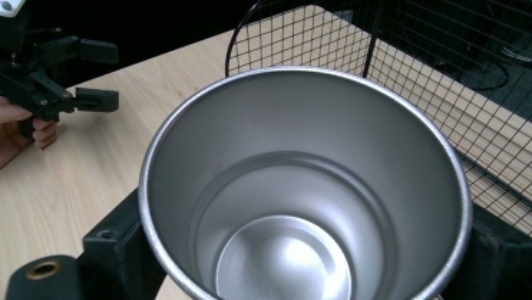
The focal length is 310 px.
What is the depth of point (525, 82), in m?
1.50
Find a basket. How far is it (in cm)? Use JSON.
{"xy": [502, 122], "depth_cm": 38.4}
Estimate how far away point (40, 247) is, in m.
0.30
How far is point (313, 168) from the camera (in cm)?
11.3
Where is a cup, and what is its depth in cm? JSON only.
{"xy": [301, 208], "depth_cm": 12.8}
